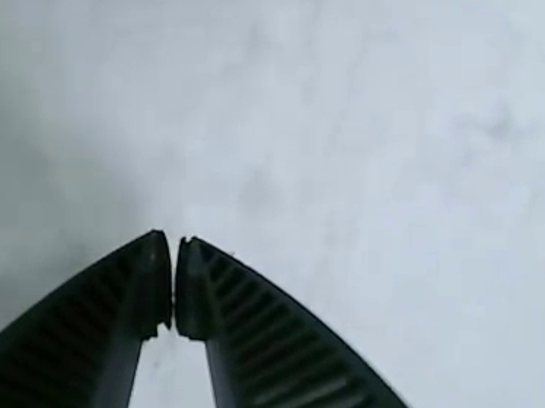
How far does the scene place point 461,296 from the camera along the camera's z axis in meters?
0.203

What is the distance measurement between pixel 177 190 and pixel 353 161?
52 millimetres

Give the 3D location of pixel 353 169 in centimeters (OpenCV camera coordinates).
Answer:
(2.2, -1.0, 18.5)

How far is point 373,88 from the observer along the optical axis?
18.6 cm

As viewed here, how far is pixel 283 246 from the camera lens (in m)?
0.177

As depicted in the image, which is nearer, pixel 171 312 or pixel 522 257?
pixel 171 312

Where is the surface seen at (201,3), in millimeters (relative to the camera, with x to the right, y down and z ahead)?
(-18, -50, 163)

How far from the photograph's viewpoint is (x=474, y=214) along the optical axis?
0.666 feet

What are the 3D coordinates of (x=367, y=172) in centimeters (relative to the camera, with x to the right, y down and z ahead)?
(2.7, -0.9, 18.7)

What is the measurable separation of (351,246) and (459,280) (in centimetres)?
3.9

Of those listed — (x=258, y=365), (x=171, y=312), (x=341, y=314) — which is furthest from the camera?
(x=341, y=314)

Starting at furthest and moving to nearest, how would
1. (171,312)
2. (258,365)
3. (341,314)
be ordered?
(341,314)
(171,312)
(258,365)

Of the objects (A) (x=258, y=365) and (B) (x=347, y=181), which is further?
(B) (x=347, y=181)

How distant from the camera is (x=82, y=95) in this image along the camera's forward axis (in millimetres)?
152

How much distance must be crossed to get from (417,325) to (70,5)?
5.13 inches

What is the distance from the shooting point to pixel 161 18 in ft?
0.520

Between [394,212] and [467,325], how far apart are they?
0.144 feet

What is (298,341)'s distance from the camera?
0.340 feet

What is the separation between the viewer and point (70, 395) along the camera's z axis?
0.303 ft

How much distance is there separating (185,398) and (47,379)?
8.2cm

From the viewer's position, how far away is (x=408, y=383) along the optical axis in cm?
19.8

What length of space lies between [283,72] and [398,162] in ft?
0.143
